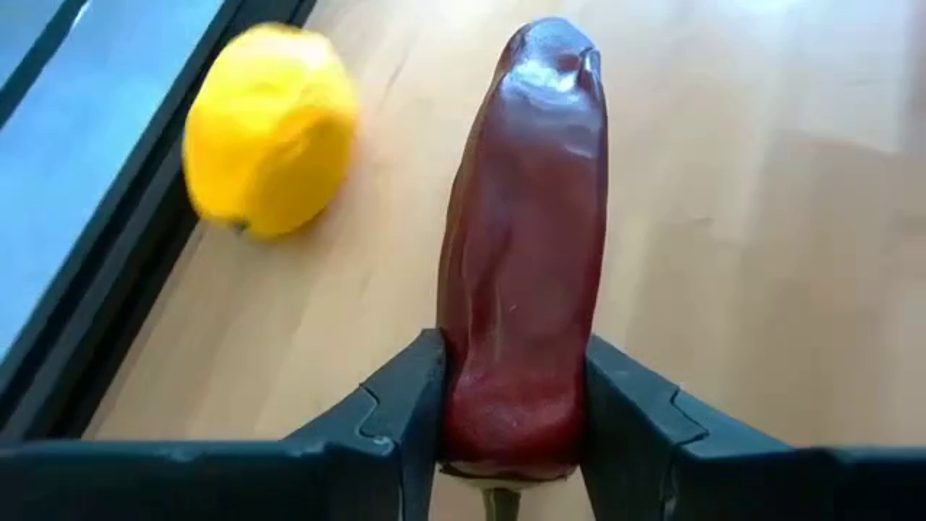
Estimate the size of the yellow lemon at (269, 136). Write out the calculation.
Real span ≈ 6.5 cm
Edges: (237, 225), (309, 31)
Apparent span = √((309 - 237)² + (225 - 31)²) = 207 px
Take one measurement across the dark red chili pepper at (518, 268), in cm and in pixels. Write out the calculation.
Real span ≈ 3.3 cm
Edges: (440, 260), (599, 277)
Apparent span = √((599 - 440)² + (277 - 260)²) = 160 px
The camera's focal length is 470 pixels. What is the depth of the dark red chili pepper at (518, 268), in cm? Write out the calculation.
Depth = focal length · real span / apparent span = 470 · 3.3 / 160 = 9.7 cm
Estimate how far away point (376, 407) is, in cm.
6.7
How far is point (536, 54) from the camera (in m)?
0.10
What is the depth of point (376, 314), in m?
0.16
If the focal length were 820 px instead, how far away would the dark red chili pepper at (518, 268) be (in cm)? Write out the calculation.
Depth = focal length · real span / apparent span = 820 · 3.3 / 160 = 16.9 cm
